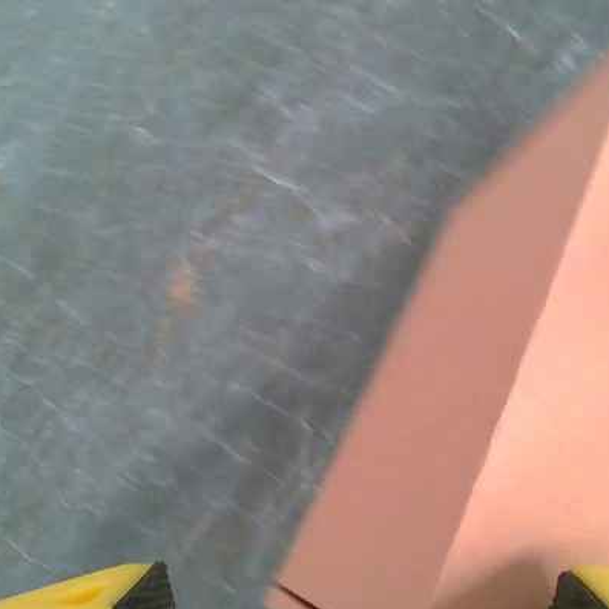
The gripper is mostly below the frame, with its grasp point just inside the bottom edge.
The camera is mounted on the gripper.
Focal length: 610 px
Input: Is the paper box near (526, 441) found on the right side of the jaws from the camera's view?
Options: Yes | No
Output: Yes
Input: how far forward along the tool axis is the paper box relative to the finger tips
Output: 0.020 m.
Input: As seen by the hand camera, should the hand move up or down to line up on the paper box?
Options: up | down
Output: up
